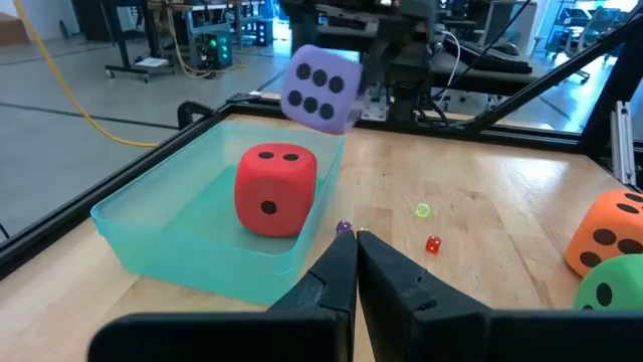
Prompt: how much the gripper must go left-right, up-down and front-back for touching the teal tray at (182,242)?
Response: 12.8 cm to the left, 8.2 cm down, 14.0 cm forward.

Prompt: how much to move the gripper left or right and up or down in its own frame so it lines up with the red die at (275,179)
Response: 5.7 cm to the left, 4.6 cm down.

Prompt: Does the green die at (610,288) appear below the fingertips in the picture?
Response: Yes.

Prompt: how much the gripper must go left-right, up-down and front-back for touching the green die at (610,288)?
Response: 20.6 cm to the right, 10.1 cm down, 10.7 cm forward.

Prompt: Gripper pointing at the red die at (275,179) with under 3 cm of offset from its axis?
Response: No.

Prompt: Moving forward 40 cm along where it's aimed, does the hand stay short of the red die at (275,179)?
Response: No.

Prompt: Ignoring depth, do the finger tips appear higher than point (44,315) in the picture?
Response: Yes.

